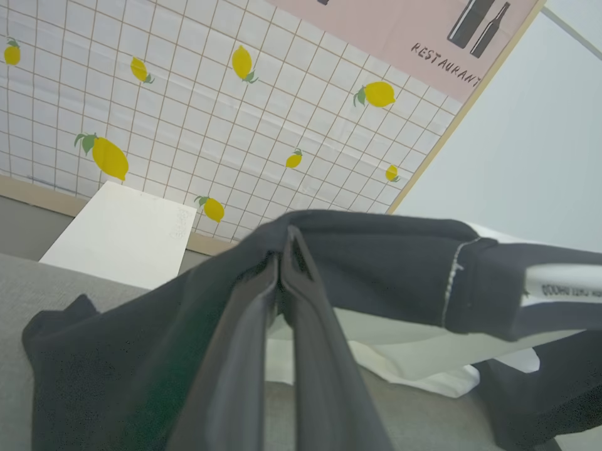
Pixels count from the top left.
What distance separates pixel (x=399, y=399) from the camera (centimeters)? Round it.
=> 30 cm.
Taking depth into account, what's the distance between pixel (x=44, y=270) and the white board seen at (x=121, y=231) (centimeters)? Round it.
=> 37 cm.
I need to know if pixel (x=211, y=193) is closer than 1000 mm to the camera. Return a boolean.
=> True
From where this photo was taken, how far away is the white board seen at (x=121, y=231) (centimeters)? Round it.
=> 58 cm.
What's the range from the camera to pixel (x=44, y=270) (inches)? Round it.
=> 9 in.
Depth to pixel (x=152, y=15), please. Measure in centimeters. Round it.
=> 49 cm.
